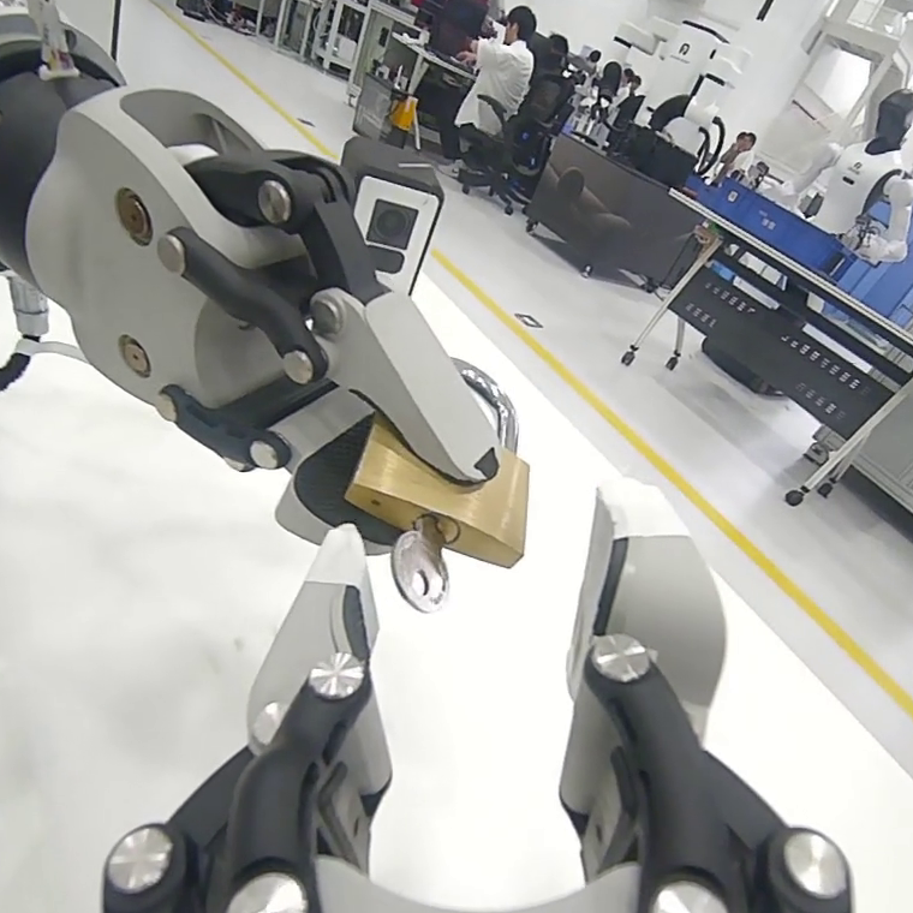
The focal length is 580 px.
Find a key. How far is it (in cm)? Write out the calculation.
Position in the image: (425, 570)
Edge pixels: (412, 529), (427, 613)
Apparent span = √((427 − 412)² + (613 − 529)²) = 85 px
Physical span ≈ 1.9 cm
Distance from the camera = focal length × physical span ÷ apparent span = 580 × 1.9 ÷ 85 = 13.0 cm
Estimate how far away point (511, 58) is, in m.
3.906
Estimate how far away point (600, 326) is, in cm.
323.0
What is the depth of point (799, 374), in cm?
248.8
